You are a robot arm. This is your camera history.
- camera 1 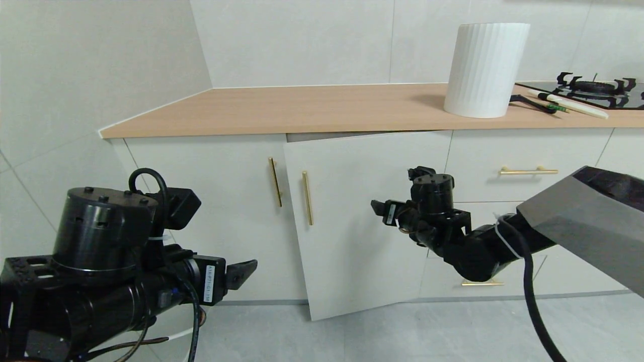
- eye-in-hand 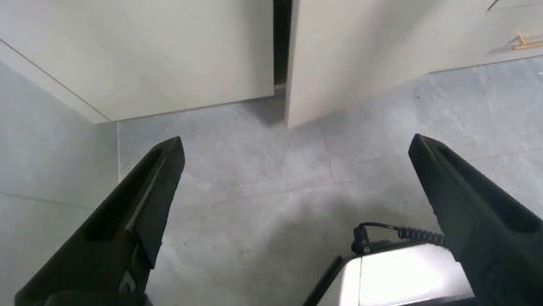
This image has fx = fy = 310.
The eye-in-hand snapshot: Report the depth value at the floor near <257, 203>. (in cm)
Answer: about 81.8 cm
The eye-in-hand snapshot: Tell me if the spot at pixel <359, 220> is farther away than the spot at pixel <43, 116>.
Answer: yes
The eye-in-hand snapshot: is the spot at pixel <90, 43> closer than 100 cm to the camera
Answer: yes
